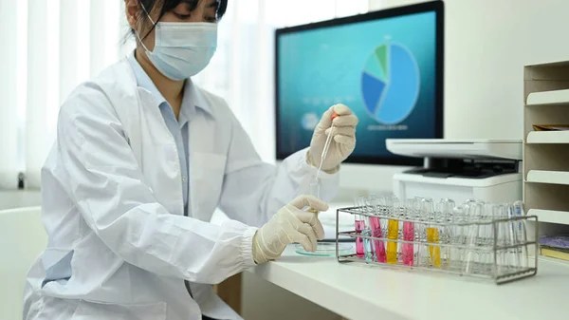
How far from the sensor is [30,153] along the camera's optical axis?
172 cm

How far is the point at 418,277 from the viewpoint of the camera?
88 centimetres

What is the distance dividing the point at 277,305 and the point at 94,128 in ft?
3.52

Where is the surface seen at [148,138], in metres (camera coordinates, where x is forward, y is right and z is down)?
(1.18, -0.28, -0.04)

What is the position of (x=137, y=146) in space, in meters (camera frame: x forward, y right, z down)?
(1.17, -0.30, -0.03)

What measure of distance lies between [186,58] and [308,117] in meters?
0.61

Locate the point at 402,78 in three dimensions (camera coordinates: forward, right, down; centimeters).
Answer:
(156, 32, -22)

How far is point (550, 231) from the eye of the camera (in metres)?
1.14

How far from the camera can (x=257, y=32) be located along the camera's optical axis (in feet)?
6.88

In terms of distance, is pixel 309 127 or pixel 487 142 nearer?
pixel 487 142

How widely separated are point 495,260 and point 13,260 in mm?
1026

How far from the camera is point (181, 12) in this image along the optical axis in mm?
1247

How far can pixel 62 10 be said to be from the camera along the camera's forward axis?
1.77 meters

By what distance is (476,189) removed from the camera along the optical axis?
115 centimetres

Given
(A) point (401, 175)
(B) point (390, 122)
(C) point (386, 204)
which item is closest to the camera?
(C) point (386, 204)

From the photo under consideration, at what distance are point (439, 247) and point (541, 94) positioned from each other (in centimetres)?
38

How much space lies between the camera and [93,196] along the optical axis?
1.05 m

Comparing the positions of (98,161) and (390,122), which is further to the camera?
(390,122)

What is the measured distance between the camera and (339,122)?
116 centimetres

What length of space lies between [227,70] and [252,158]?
2.27 ft

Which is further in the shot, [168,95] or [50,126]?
[50,126]

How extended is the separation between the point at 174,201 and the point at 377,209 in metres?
0.43

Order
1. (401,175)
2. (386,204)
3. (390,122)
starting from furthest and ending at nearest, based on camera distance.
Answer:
(390,122) > (401,175) > (386,204)
